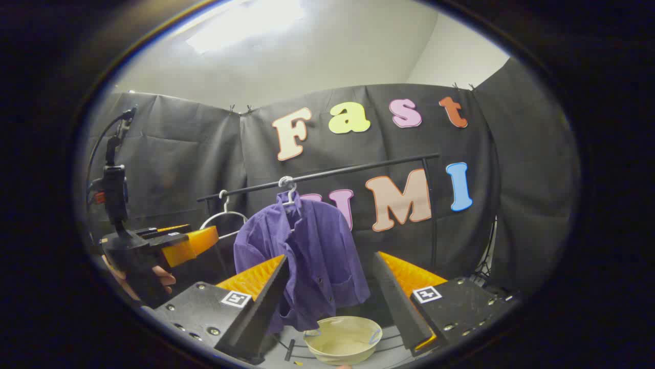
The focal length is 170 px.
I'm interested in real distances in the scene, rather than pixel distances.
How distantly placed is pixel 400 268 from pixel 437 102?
1.263 m

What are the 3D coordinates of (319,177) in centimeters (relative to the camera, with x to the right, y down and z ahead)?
(-2.9, -4.0, 51.7)

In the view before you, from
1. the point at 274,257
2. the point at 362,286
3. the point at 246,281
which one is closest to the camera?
the point at 246,281

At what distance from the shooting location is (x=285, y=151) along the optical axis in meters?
0.905

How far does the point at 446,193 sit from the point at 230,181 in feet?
3.906

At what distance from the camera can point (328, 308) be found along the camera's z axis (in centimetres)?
46.3

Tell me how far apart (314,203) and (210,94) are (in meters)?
1.665

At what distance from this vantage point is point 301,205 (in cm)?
48.4

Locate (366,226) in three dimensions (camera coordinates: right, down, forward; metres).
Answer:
(0.197, 0.222, 0.817)

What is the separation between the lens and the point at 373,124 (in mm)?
869

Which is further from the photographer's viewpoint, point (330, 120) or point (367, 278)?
point (330, 120)

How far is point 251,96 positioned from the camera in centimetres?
126.0

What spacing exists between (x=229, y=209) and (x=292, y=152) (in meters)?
0.501

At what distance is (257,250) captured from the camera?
1.299 ft

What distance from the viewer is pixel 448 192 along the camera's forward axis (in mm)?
750

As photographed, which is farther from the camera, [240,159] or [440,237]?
[240,159]

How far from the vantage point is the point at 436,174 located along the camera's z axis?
2.537ft

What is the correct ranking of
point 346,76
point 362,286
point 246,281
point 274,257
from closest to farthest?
point 246,281 < point 274,257 < point 362,286 < point 346,76

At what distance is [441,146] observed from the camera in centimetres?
78.4

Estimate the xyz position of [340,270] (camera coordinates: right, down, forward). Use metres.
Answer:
(0.043, 0.354, 0.555)

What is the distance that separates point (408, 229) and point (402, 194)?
22.0 cm

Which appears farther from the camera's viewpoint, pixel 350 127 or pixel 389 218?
pixel 350 127

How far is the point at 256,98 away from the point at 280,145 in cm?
94.0
